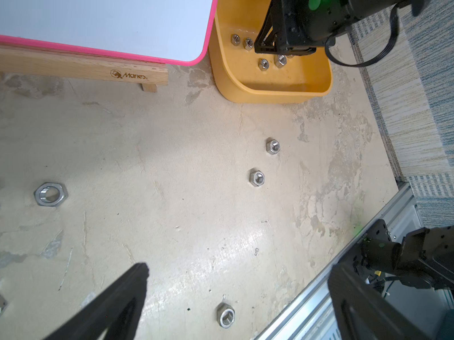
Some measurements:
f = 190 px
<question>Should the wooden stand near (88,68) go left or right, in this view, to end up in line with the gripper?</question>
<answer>right</answer>
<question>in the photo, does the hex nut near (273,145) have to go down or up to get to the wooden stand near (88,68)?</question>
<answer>up</answer>
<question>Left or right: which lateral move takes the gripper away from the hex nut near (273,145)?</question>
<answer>left</answer>
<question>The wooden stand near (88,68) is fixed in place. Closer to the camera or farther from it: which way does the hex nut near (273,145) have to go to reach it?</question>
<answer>closer</answer>
